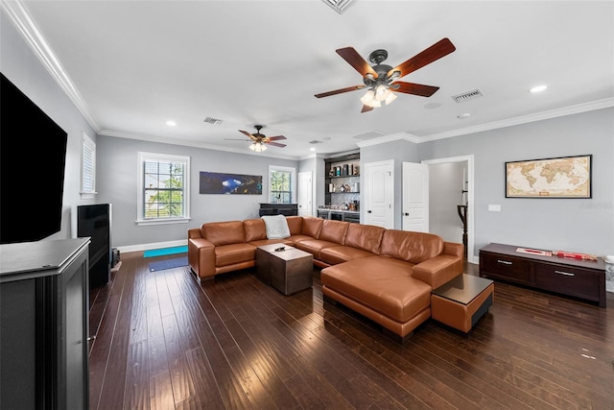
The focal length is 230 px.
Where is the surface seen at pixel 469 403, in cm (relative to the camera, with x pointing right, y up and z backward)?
(106, -129, -149)

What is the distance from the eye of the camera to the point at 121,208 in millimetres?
5211

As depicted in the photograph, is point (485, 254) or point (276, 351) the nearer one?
point (276, 351)

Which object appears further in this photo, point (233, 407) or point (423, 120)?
point (423, 120)

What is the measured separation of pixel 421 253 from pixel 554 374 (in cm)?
150

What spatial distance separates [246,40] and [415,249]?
3.11 m

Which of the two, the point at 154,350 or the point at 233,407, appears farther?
the point at 154,350

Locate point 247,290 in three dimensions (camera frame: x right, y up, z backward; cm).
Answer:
(-84, -121, -324)

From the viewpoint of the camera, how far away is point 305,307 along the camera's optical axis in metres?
2.76

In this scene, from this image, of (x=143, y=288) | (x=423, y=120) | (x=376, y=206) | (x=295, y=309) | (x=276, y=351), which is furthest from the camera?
(x=376, y=206)

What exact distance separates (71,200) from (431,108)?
551cm

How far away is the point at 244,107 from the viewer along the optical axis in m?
3.60

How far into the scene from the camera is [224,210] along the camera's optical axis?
6.65 metres

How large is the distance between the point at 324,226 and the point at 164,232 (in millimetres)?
4082

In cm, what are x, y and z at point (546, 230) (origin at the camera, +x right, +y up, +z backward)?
(386, -42, -369)

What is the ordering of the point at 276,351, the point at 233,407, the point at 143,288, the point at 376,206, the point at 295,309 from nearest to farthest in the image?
the point at 233,407 → the point at 276,351 → the point at 295,309 → the point at 143,288 → the point at 376,206

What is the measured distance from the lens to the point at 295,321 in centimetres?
246

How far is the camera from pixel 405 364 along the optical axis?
184 cm

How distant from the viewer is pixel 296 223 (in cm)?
534

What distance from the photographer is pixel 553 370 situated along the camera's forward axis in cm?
178

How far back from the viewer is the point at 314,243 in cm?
434

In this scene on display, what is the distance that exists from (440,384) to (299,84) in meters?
3.24

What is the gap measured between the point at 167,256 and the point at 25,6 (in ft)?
13.8
